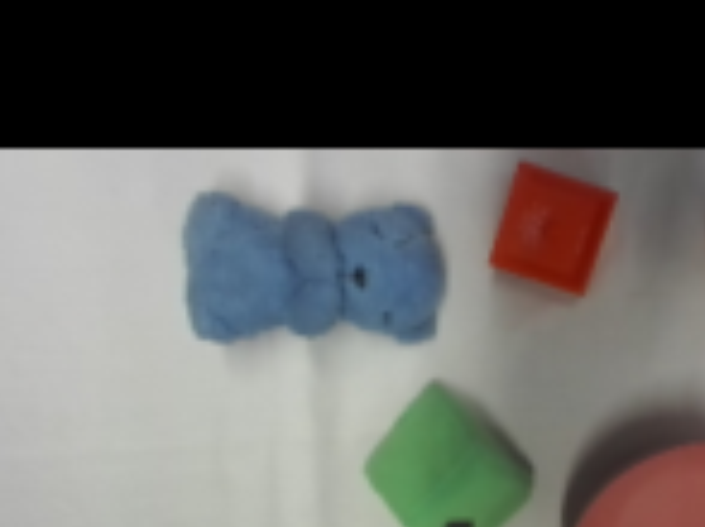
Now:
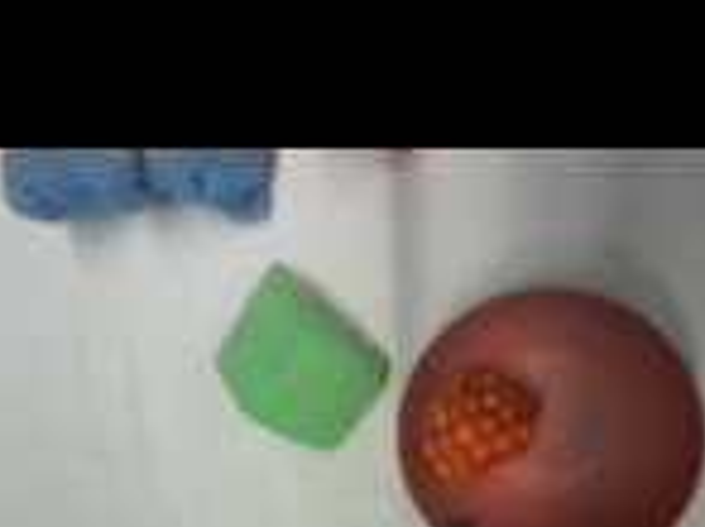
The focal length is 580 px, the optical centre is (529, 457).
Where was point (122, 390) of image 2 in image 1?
[260, 490]
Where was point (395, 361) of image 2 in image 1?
[541, 475]
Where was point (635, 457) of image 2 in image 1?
out of view
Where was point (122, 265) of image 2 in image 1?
[274, 374]
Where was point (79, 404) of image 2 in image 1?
[212, 501]
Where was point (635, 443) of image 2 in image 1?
out of view
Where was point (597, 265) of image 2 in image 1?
out of view
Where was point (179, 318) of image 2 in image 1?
[328, 426]
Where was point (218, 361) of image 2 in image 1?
[372, 473]
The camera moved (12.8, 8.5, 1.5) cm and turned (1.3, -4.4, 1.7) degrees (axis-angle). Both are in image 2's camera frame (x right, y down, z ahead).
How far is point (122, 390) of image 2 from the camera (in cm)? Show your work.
Match in image 1: (260, 490)
Lens distortion: small
With the camera's turn undone = (260, 490) rotated by (-1.3, 4.4, -1.7) degrees = (313, 509)
Parallax in x = 313 - 122 = 191 px
Pixels from centre = 313 - 529 = -216 px
Depth = (focal length * move right - pixels from centre * move ahead) / parallax = (580 * 12.8 - (-216) * 1.5) / 191 = (7424 - (-324)) / 191 = 7748 / 191 = 40.6 cm
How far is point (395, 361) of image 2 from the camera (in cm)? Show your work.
Match in image 1: (541, 475)
Lens distortion: small
With the camera's turn undone = (541, 475) rotated by (-1.3, 4.4, -1.7) degrees = (586, 487)
Parallax in x = 586 - 395 = 191 px
Pixels from centre = 586 - 529 = 57 px
Depth = (focal length * move right - pixels from centre * move ahead) / parallax = (580 * 12.8 - 57 * 1.5) / 191 = (7424 - 85.5) / 191 = 7338.5 / 191 = 38.4 cm
